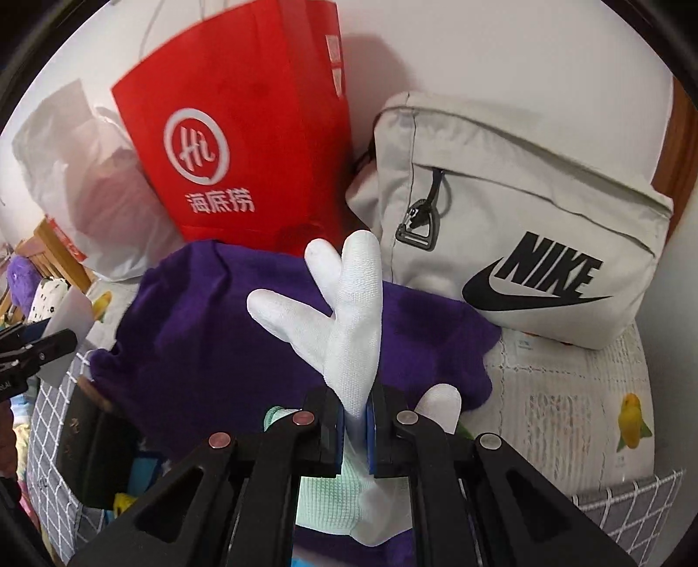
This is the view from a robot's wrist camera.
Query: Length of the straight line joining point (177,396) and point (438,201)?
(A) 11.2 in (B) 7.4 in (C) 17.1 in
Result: A
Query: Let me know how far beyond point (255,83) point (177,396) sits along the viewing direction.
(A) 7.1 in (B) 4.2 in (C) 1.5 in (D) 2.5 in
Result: D
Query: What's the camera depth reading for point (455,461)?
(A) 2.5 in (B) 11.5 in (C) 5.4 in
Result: A
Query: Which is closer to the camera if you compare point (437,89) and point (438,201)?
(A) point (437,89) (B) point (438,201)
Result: B
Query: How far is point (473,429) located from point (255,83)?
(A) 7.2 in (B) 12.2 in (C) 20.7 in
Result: B
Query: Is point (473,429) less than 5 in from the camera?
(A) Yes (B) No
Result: B
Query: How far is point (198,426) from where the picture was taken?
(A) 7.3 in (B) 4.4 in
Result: A
